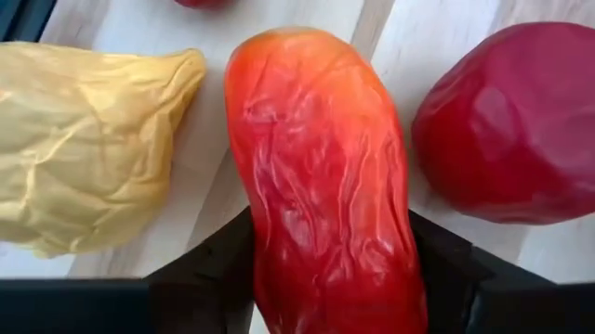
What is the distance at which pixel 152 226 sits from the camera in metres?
0.130

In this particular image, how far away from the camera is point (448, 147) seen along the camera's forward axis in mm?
93

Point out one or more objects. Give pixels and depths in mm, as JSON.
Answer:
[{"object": "pepper", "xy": [324, 186], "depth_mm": 76}]

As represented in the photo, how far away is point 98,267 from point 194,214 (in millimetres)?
47

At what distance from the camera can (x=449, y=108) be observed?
0.091 m

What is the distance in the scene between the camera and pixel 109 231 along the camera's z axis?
0.092 meters

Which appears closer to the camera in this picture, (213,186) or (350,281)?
(350,281)

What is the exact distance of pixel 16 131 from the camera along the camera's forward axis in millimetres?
72

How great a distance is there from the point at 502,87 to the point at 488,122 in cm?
1.1

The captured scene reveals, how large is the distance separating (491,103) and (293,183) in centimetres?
5.7

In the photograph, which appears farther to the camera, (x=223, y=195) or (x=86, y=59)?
(x=223, y=195)

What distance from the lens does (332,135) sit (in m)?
0.078

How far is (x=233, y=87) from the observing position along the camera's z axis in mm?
88

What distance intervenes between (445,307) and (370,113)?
5.1cm

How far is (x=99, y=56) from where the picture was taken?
96 millimetres

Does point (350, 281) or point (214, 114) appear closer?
point (350, 281)

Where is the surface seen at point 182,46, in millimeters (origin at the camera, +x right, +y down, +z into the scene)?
(-51, -54, 133)

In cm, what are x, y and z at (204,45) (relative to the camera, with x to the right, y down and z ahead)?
(-4.1, -5.4, 13.3)
